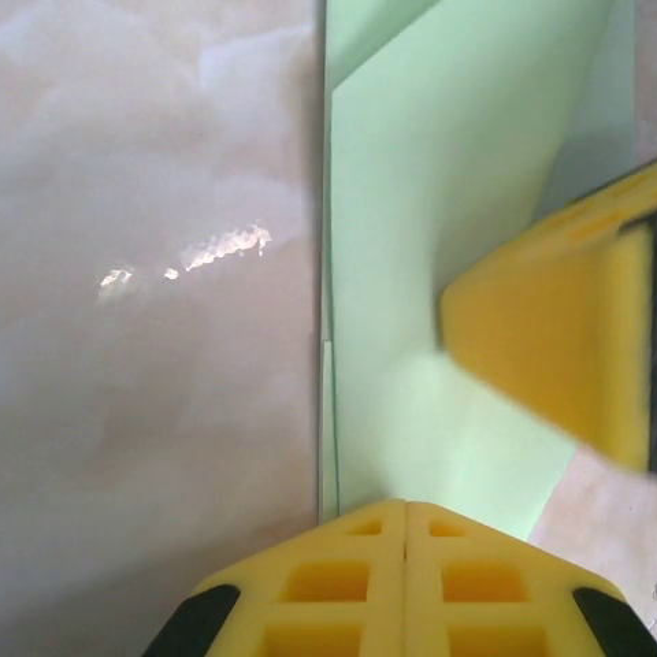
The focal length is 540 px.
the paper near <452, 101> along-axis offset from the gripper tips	1.4 in
